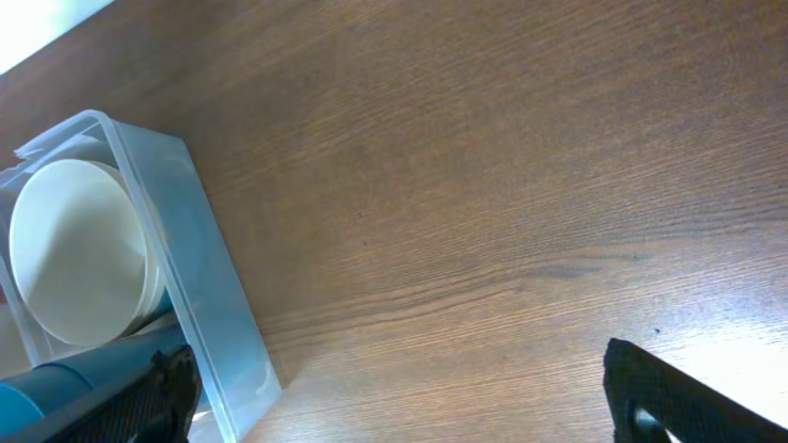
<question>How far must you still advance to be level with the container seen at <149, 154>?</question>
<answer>0.277 meters</answer>
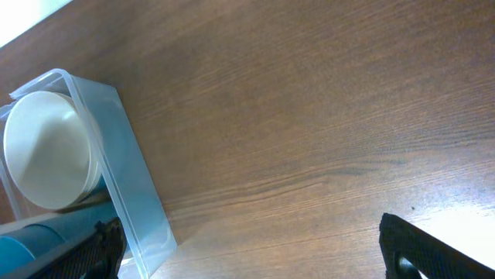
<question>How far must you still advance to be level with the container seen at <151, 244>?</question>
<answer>0.188 meters</answer>
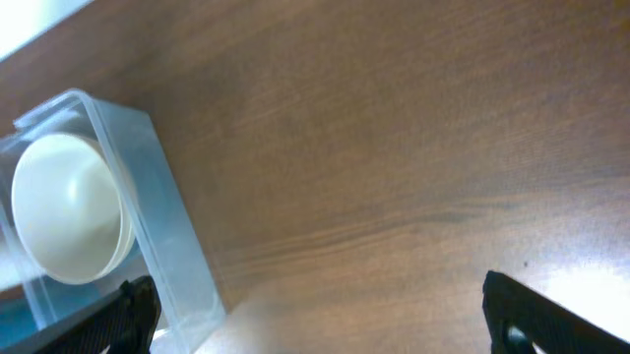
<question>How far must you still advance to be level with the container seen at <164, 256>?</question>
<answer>0.203 meters</answer>
